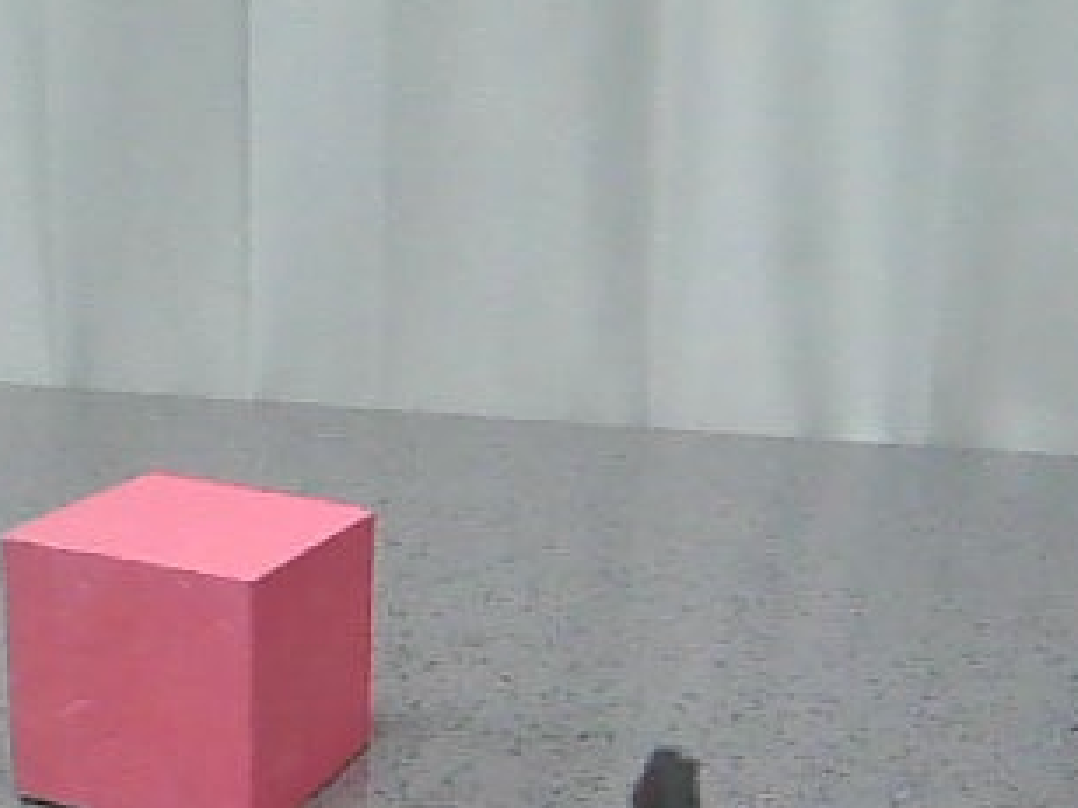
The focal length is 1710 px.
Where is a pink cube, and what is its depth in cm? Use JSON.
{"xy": [187, 613], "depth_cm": 35.5}
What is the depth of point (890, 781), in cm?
41.9
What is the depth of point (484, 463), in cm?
70.5
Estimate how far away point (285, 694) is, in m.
0.371
